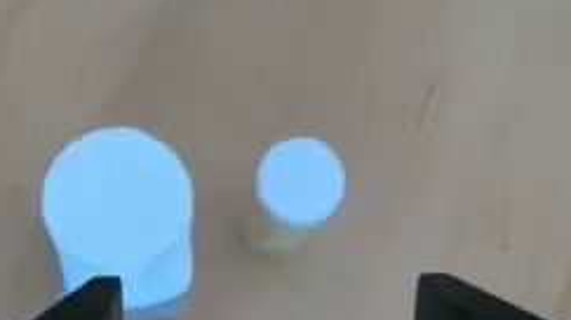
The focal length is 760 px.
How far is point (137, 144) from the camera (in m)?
0.20
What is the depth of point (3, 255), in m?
0.27
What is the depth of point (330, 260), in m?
0.28
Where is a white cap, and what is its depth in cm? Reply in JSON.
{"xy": [299, 175], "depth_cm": 22.8}
